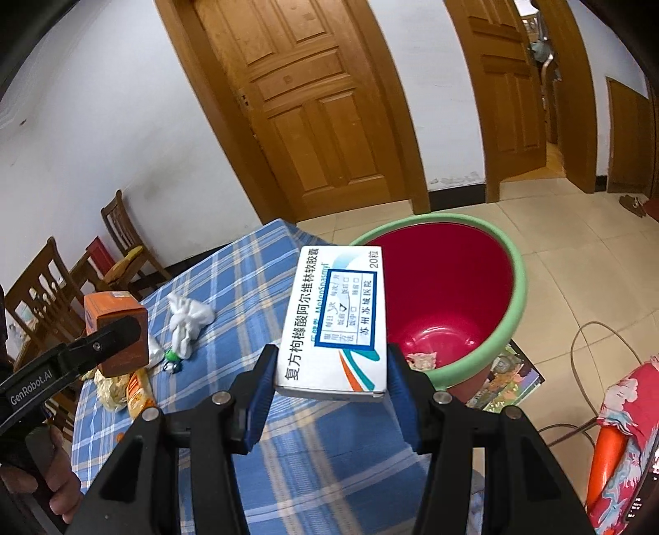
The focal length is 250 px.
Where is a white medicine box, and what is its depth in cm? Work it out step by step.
Position in the image: (336, 321)
Edge pixels: (285, 321), (386, 322)
Span in pixels = sqrt((386 - 285)^2 + (322 - 321)^2) = 101 px
True span: about 4.8 cm
Distance from the camera = focal length * true span / span in pixels = 250 * 4.8 / 101 = 11.9 cm
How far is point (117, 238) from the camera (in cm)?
151.0
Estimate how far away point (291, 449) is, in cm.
16.1
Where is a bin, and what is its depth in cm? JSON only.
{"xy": [517, 296], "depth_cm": 18.6}
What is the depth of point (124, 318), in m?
0.12
